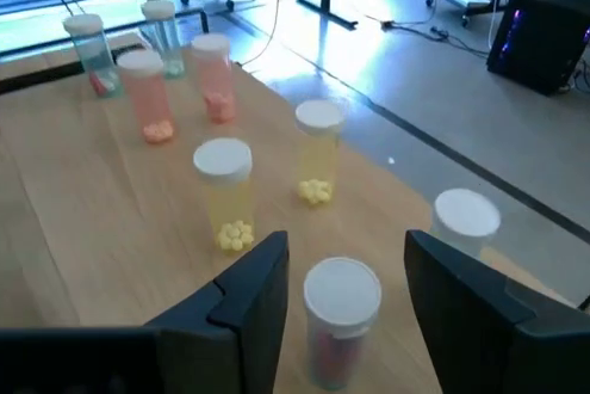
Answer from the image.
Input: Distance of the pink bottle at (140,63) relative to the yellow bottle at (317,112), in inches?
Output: 4.8in.
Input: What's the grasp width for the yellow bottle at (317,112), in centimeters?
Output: 2.1cm.
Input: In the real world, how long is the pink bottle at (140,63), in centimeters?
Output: 6.4cm.
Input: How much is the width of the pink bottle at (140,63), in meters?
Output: 0.023m.
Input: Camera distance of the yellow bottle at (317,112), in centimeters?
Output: 20.6cm.
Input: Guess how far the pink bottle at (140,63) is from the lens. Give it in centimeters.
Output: 24.1cm.
